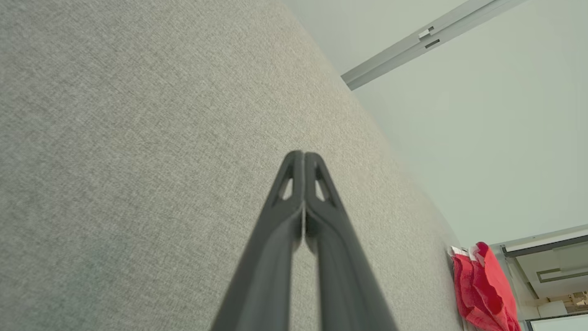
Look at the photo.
From the viewpoint of this photo, point (521, 125) is 78.4 cm away.
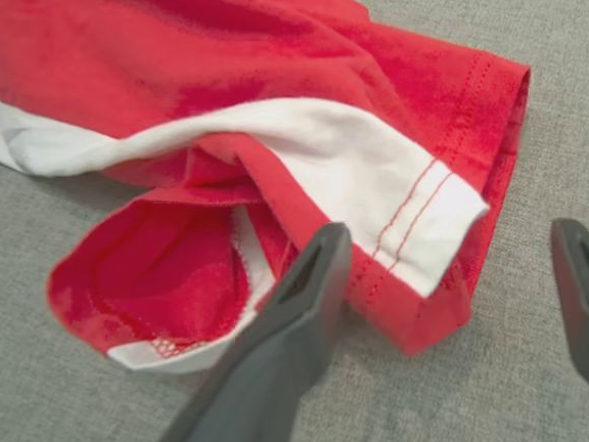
From the viewpoint of this photo, point (132, 252) is 16.2 cm away.
